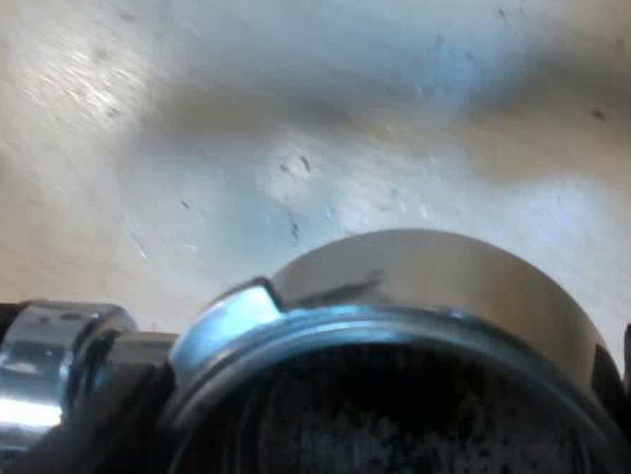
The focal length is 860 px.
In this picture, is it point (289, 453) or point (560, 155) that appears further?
point (560, 155)

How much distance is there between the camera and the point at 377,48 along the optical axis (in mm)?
268

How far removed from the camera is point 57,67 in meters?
0.299

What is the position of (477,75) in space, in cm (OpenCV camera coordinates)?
(5.0, -4.9, 26.2)

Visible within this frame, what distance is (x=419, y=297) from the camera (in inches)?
3.74

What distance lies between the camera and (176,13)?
282 mm

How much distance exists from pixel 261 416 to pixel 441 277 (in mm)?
32

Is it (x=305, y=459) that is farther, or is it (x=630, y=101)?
(x=630, y=101)

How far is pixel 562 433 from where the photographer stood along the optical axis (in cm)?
11.3

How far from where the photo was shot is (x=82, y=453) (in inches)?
3.36

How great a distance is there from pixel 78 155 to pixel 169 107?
1.53 inches

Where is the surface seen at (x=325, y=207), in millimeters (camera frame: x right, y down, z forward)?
(3, -10, 289)

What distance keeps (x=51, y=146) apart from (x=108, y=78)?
3.4 cm

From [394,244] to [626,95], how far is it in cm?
16.8

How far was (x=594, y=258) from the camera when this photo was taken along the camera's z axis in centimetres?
26.9

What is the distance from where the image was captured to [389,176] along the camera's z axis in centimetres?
27.9

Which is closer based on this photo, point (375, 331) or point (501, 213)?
point (375, 331)
